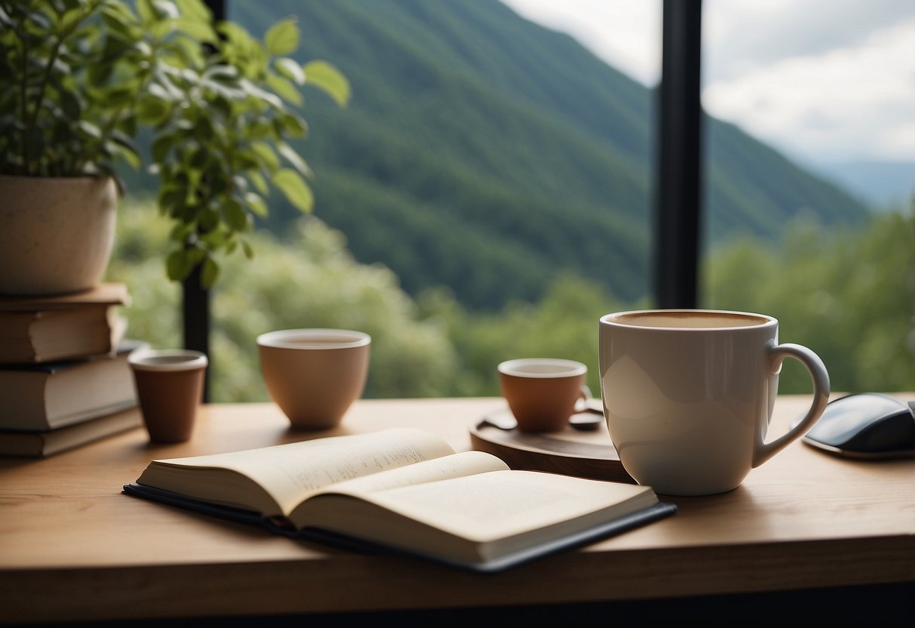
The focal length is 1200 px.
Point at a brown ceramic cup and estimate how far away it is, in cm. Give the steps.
Position in the image: (314, 373)
Edges: (261, 370), (368, 374)
Size in the image = √((368 − 261)² + (374 − 370)²) = 107 px
Physical size ≈ 7.1 cm
Distance = focal length × physical size ÷ size in the image = 1200 × 7.1 ÷ 107 = 79.6 cm
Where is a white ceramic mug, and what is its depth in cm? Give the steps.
Position in the image: (697, 395)
Edges: (602, 392), (827, 399)
Size in the image = √((827 − 602)² + (399 − 392)²) = 225 px
Physical size ≈ 11.8 cm
Distance = focal length × physical size ÷ size in the image = 1200 × 11.8 ÷ 225 = 62.9 cm
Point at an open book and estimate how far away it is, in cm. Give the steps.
Position in the image: (403, 496)
Edges: (124, 487), (673, 510)
Size in the image = √((673 − 124)² + (510 − 487)²) = 549 px
Physical size ≈ 27.8 cm
Distance = focal length × physical size ÷ size in the image = 1200 × 27.8 ÷ 549 = 60.8 cm
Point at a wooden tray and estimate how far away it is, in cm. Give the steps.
Position in the image: (551, 450)
Edges: (471, 433), (634, 481)
Size in the image = √((634 − 471)² + (481 − 433)²) = 170 px
Physical size ≈ 10.1 cm
Distance = focal length × physical size ÷ size in the image = 1200 × 10.1 ÷ 170 = 71.3 cm
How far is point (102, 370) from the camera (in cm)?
78.0
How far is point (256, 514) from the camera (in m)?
0.610
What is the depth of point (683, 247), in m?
1.002
